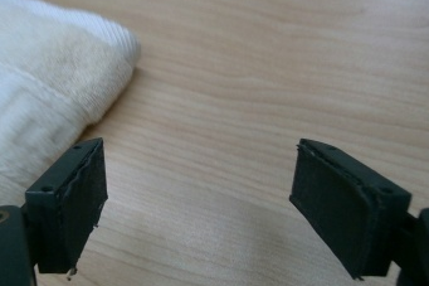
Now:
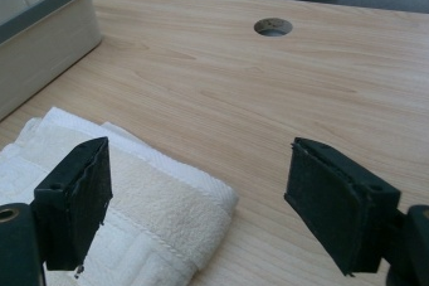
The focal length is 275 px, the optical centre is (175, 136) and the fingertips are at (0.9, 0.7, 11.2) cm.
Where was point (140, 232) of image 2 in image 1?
[7, 71]
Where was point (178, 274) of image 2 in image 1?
[60, 117]
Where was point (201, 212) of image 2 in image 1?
[89, 51]
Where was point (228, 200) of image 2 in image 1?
[125, 45]
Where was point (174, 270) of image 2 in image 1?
[54, 112]
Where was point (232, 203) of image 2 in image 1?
[130, 49]
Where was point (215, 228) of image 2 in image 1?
[108, 70]
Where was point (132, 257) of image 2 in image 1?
out of view
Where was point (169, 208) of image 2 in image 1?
[45, 45]
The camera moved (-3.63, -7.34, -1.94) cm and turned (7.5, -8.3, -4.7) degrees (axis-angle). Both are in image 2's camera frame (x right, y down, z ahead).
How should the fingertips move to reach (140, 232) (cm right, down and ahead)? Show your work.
Match in image 1: (7, 71)
Lens distortion: small
Corrected for the turn = (7, 71) rotated by (-7.5, 8.3, 4.7) degrees = (65, 101)
Shift in y = 101 - 232 = -131 px
Pixels from centre = 101 - 136 = -35 px
Depth = (focal length * move down - pixels from centre * move ahead) / shift = (275 * (-7.34) - (-35) * (-1.94)) / (-131) = (-2018.5 - 67.9) / (-131) = -2086.4 / (-131) = 15.9 cm
Right of the camera = (x - centre x) * depth / focal length = (140 - 175) * 15.9 / 275 = -2.0 cm
Down from the camera = (y - centre y) * depth / focal length = (232 - 136) * 15.9 / 275 = 5.6 cm
Offset = (right, down, depth) - fingertips = (-2.0, 5.6, 15.9) - (0.9, 0.7, 11.2) = (-2.9, 4.9, 4.7) cm
Would closing now pinch that exact spot? no
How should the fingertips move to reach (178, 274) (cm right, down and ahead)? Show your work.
Match in image 1: (60, 117)
Lens distortion: small
Corrected for the turn = (60, 117) rotated by (-7.5, 8.3, 4.7) degrees = (105, 146)
Shift in y = 146 - 274 = -128 px
Pixels from centre = 146 - 136 = 10 px
Depth = (focal length * move down - pixels from centre * move ahead) / shift = (275 * (-7.34) - 10 * (-1.94)) / (-128) = (-2018.5 - (-19.4)) / (-128) = -1999.1 / (-128) = 15.6 cm
Right of the camera = (x - centre x) * depth / focal length = (178 - 175) * 15.6 / 275 = 0.2 cm
Down from the camera = (y - centre y) * depth / focal length = (274 - 136) * 15.6 / 275 = 7.8 cm
Offset = (right, down, depth) - fingertips = (0.2, 7.8, 15.6) - (0.9, 0.7, 11.2) = (-0.7, 7.1, 4.4) cm
Would closing now pinch that exact spot? no
